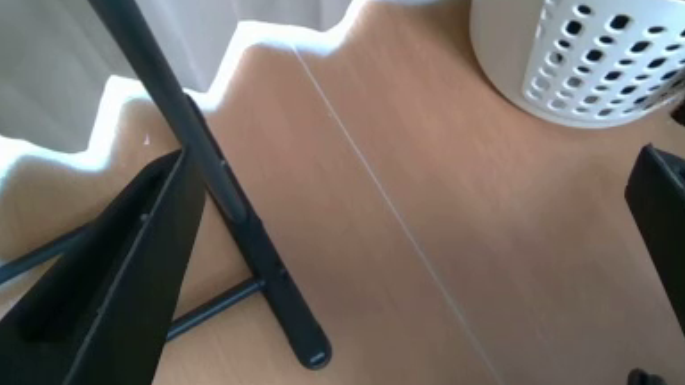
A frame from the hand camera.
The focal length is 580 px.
- sensor-to-pixel [512, 348] distance (inches): 28
- pixel [355, 145] distance to camera (inches): 32
- pixel [61, 166] to pixel [552, 138] straight line (inches): 26
- measured depth of pixel [61, 166] (inches): 31
- camera depth of pixel [552, 138] (inches): 32
- pixel [589, 123] depth value (inches): 30
- viewer distance to pixel [571, 202] (inches): 30
- distance pixel [355, 145] to pixel [512, 348] (inches): 13
